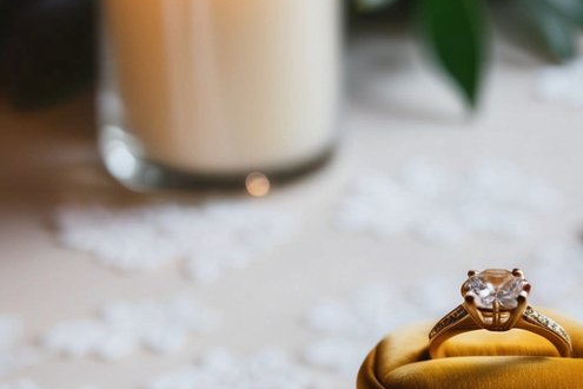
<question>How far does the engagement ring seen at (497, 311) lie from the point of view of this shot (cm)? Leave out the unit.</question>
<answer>46.1</answer>
